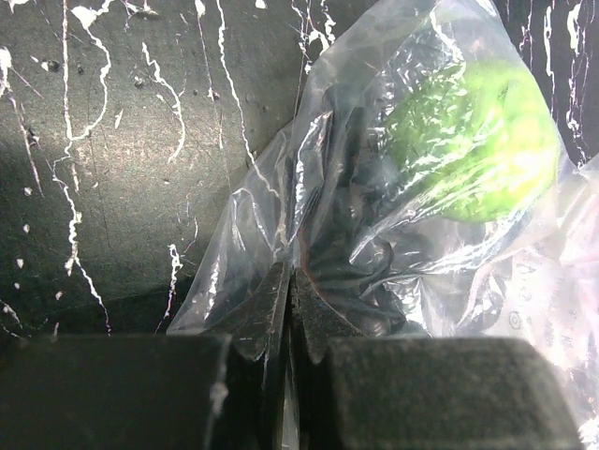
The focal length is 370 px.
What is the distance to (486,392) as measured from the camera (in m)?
0.031

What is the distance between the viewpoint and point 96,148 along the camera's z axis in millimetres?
119

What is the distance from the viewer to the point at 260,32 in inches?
5.83

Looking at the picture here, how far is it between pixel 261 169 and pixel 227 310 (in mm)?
59

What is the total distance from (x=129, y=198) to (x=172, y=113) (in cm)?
3.4

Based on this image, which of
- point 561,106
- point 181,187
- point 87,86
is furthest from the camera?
point 561,106

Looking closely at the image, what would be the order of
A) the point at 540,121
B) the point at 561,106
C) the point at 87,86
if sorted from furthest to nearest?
1. the point at 561,106
2. the point at 540,121
3. the point at 87,86

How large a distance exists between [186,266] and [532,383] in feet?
0.408

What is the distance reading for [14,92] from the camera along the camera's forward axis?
0.345 feet

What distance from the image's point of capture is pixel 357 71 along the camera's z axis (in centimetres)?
15.5

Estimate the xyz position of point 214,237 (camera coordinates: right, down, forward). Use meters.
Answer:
(-0.031, 0.004, 0.145)

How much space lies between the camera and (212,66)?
0.138 meters

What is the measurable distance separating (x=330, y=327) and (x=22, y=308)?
95 millimetres

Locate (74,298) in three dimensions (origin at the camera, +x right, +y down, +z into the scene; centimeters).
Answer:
(-7.1, 2.3, 11.9)

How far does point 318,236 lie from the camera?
0.511 feet

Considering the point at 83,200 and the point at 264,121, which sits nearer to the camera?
the point at 83,200

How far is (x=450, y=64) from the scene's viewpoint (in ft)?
0.477

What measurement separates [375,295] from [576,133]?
0.321m

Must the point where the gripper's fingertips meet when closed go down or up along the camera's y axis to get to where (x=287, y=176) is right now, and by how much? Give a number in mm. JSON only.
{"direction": "up", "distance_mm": 40}

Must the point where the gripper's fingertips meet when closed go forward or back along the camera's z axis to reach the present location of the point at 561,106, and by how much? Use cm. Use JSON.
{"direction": "forward", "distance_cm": 16.9}

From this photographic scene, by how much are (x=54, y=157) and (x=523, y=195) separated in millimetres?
184

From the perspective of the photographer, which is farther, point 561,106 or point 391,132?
point 561,106

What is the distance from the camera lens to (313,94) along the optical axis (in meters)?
0.158

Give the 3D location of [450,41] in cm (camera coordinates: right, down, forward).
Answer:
(6.4, -7.5, 14.6)

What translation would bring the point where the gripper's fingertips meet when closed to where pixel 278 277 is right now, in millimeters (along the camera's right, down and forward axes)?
(-3, -2, -22)

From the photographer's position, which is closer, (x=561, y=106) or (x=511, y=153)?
(x=511, y=153)

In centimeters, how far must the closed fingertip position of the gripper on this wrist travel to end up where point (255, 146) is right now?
5.4
